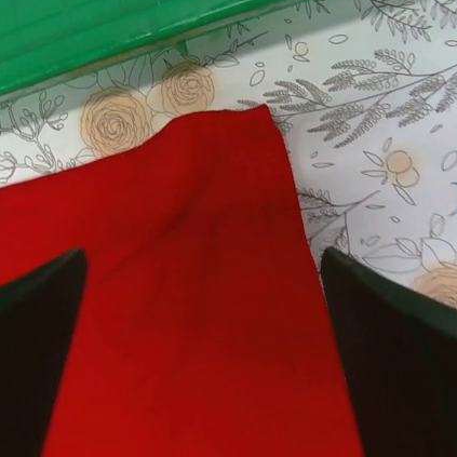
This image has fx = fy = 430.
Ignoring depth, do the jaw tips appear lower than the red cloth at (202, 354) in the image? no
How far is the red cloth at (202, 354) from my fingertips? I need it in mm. 95 millimetres
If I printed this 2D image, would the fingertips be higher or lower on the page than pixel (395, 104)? lower
